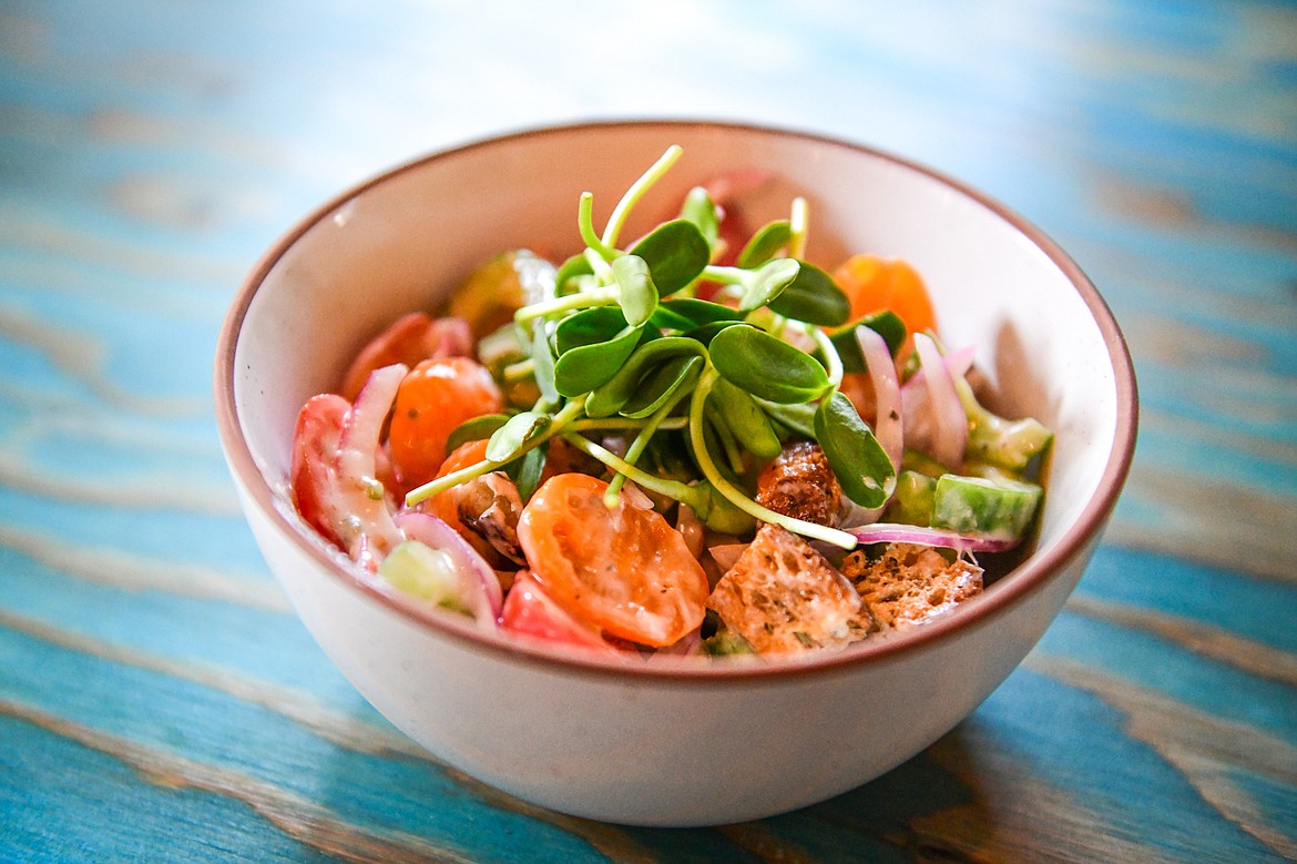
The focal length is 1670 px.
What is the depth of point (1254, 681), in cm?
31.3
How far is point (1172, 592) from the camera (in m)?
0.334
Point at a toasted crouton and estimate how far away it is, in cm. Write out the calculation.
Pixel: (786, 597)
Edge pixels: (725, 573), (855, 623)
Size in pixels = sqrt((855 - 725)**2 + (623 - 573)**2) = 139 px
Actual size ~ 2.2 cm
Distance from the camera = focal length * actual size / size in pixels = 1670 * 2.2 / 139 = 26.4 cm
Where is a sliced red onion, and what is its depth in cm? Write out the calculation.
Pixel: (366, 467)
Edge pixels: (366, 568), (374, 372)
Size in pixels = sqrt((374 - 366)**2 + (568 - 372)**2) = 196 px
Actual size ~ 3.4 cm
Distance from the camera = focal length * actual size / size in pixels = 1670 * 3.4 / 196 = 29.0 cm
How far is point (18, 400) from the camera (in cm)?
38.0
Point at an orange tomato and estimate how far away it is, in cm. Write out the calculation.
Pixel: (611, 562)
Edge pixels: (528, 502), (698, 626)
Size in pixels = sqrt((698 - 528)**2 + (626 - 502)**2) = 210 px
Actual size ~ 3.4 cm
Distance from the camera = focal length * actual size / size in pixels = 1670 * 3.4 / 210 = 27.0 cm
